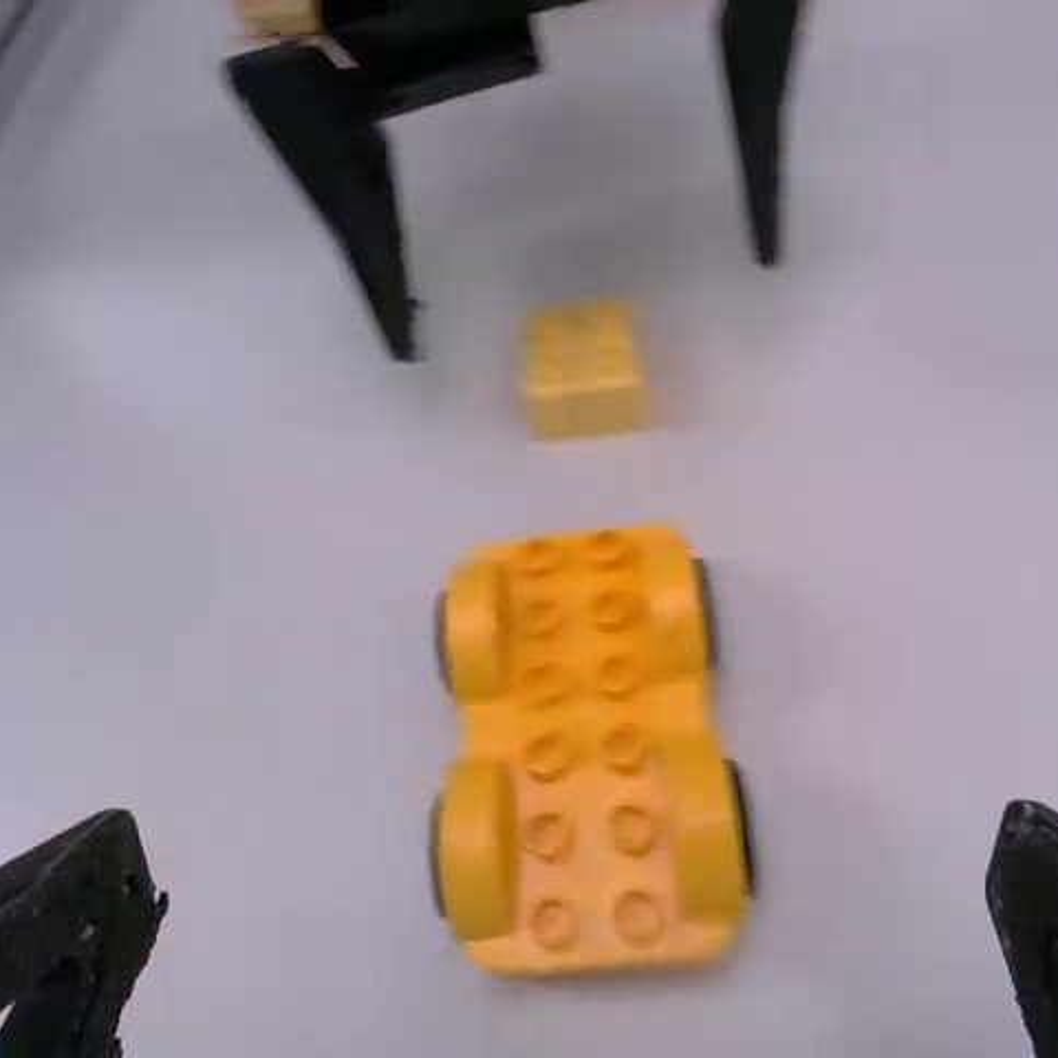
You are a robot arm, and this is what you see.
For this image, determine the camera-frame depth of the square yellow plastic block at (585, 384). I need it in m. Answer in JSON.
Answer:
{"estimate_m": 0.235}
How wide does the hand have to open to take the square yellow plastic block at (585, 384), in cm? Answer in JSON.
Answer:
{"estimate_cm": 3.1}
